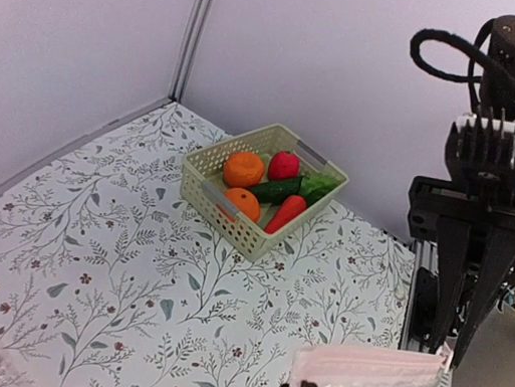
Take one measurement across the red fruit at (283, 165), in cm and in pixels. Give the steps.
True size ≈ 5.6 cm
Endpoints: (283, 152), (283, 179)
Apparent size = 179 − 152 = 27 px
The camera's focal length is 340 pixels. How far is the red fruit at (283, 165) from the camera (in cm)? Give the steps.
Depth = focal length × true size ÷ apparent size = 340 × 5.6 ÷ 27 = 70.5 cm
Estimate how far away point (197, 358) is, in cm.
41.4
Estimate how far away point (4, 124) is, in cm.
38.8
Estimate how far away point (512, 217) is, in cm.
16.8
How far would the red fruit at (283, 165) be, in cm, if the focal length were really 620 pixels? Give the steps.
Depth = focal length × true size ÷ apparent size = 620 × 5.6 ÷ 27 = 128.6 cm
